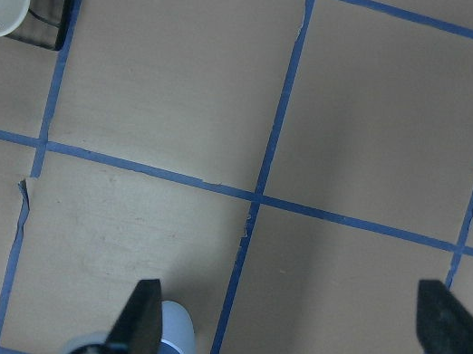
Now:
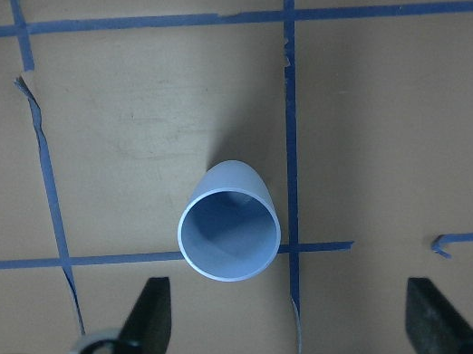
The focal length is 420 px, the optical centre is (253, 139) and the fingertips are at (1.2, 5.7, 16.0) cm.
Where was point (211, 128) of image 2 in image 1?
[165, 268]
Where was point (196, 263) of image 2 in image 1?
out of view
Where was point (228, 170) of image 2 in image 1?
[167, 311]
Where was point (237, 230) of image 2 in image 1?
out of view
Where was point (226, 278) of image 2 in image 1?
out of view
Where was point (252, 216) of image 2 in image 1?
out of view
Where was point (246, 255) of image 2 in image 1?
out of view
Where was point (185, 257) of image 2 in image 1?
out of view
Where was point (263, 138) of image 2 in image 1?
[206, 290]
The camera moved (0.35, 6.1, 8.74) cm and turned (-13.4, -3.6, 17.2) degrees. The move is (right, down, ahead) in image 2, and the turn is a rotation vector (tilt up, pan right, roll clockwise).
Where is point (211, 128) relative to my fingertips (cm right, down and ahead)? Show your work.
In image 1: (165, 268)
Lens distortion: small
Without the rotation = (165, 268) rotated by (13.4, 3.6, -17.2) degrees = (221, 182)
Parallax in y = 182 - 128 = 54 px
Pixels from centre = 182 - 139 = 43 px
Depth = (focal length · move down - pixels from centre · move ahead) / parallax = (420 · 6.1 - 43 · 8.74) / 54 = (2562 - 375.82) / 54 = 2186.18 / 54 = 40.5 cm
Right of the camera = (x - centre x) · depth / focal length = (211 - 253) · 40.5 / 420 = -4.0 cm
Down from the camera = (y - centre y) · depth / focal length = (128 - 139) · 40.5 / 420 = -1.1 cm
Offset = (right, down, depth) - fingertips = (-4.0, -1.1, 40.5) - (1.2, 5.7, 16.0) = (-5.2, -6.8, 24.5) cm
Would closing now pinch that exact spot? no
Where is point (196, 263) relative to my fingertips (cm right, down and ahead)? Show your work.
In image 1: out of view, so can't triangulate
Estimated depth ≈ 33.0 cm
Right of the camera = (x - centre x) · depth / focal length = (196 - 253) · 33.0 / 420 = -4.5 cm
Down from the camera = (y - centre y) · depth / focal length = (263 - 139) · 33.0 / 420 = 9.7 cm
Offset = (right, down, depth) - fingertips = (-4.5, 9.7, 33.0) - (1.2, 5.7, 16.0) = (-5.7, 4.0, 17.0) cm
Would closing now pinch that exact spot? no
